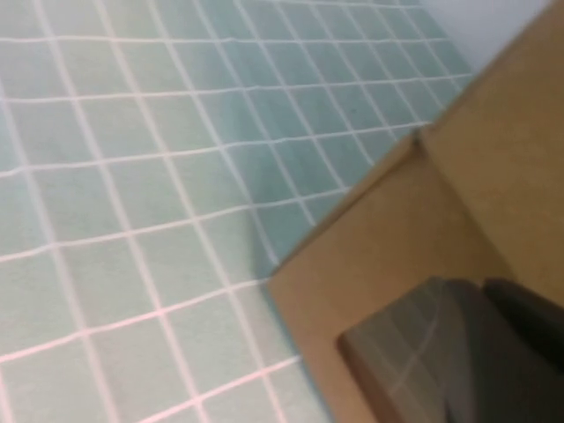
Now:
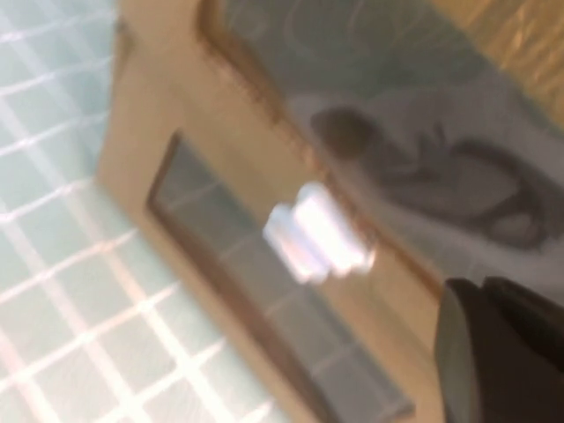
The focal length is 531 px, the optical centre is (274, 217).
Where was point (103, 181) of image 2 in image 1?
[276, 290]
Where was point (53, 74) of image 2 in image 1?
[227, 149]
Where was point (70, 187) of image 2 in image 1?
[233, 286]
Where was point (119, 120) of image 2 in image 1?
[344, 237]
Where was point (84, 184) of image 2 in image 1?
[248, 285]
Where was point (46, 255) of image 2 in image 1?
[201, 369]
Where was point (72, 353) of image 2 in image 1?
out of view
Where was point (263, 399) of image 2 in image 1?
out of view
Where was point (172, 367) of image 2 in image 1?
out of view
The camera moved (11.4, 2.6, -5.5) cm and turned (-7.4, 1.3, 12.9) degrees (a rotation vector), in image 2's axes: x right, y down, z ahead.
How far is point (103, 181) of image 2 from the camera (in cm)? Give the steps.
Match in image 1: (276, 290)
Lens distortion: small
Without the rotation = (276, 290) rotated by (7.4, -1.3, -12.9) degrees = (273, 221)
Parallax in x = 273 − 103 = 170 px
Pixels from centre = 273 − 274 = -1 px
Depth = (focal length × move right − pixels from centre × move ahead) / parallax = (531 × 11.4 − (-1) × (-5.5)) / 170 = (6053.4 − 5.5) / 170 = 6047.9 / 170 = 35.6 cm
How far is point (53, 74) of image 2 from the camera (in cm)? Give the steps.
Match in image 1: (227, 149)
Lens distortion: small
Without the rotation = (227, 149) rotated by (7.4, -1.3, -12.9) degrees = (191, 92)
Parallax in x = 191 − 53 = 138 px
Pixels from centre = 191 − 274 = -83 px
Depth = (focal length × move right − pixels from centre × move ahead) / parallax = (531 × 11.4 − (-83) × (-5.5)) / 138 = (6053.4 − 456.5) / 138 = 5596.9 / 138 = 40.6 cm
